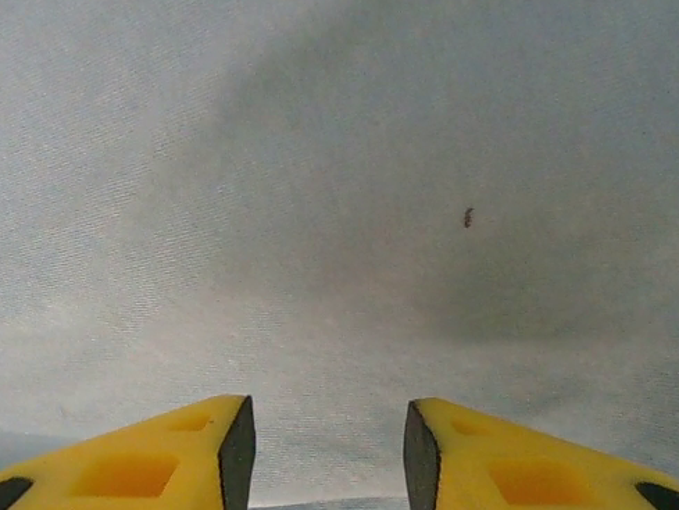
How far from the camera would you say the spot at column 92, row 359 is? Close to 0.146 meters.
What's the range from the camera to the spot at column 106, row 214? That's 0.117 meters.
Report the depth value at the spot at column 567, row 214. Around 0.090 meters.
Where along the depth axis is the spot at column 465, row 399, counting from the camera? Its depth is about 0.117 meters.
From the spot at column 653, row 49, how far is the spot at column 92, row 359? Close to 0.143 meters.
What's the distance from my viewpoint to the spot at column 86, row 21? I'd say 0.093 meters.
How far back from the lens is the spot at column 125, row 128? The camera is 0.103 meters from the spot at column 125, row 128.
